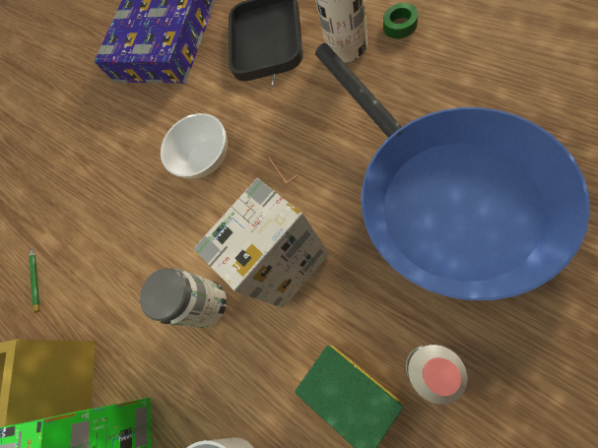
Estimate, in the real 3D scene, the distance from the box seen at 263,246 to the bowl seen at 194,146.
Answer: About 12.9 inches apart.
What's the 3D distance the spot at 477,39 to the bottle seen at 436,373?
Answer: ~18.8 inches
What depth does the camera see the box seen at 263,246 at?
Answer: About 13.0 inches.
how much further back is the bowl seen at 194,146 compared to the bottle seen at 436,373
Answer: About 10.9 inches further away.
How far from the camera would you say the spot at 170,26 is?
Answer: Close to 24.3 inches.
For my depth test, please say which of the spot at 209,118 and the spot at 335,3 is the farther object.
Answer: The spot at 209,118 is farther.
